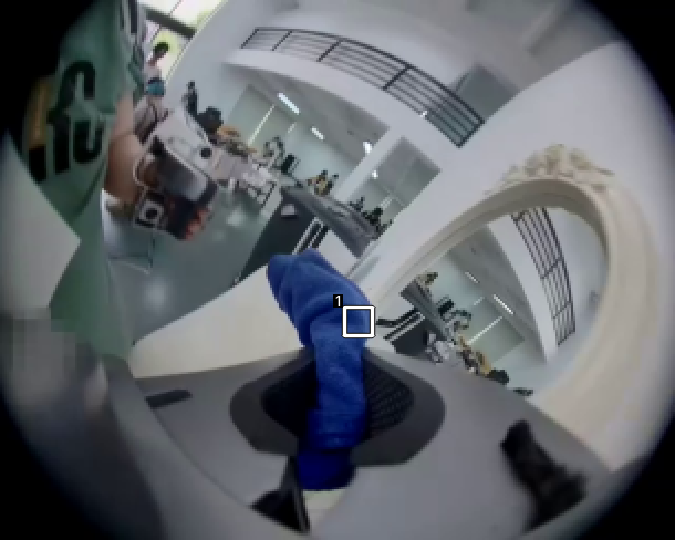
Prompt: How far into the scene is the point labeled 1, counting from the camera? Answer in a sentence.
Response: It's 4 inches away.

